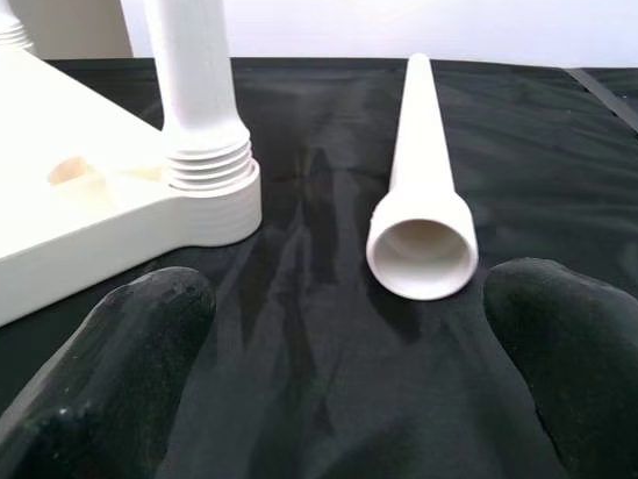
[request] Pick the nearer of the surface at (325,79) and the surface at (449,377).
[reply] surface at (449,377)
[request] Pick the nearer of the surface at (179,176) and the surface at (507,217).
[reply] surface at (179,176)
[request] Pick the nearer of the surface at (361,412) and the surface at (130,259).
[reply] surface at (361,412)
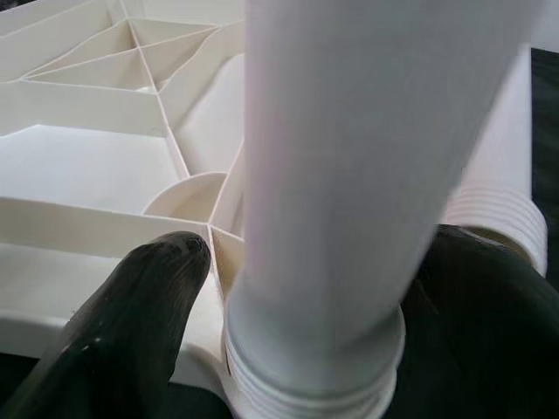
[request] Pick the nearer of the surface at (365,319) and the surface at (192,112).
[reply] surface at (365,319)
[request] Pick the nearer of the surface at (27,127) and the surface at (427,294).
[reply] surface at (427,294)
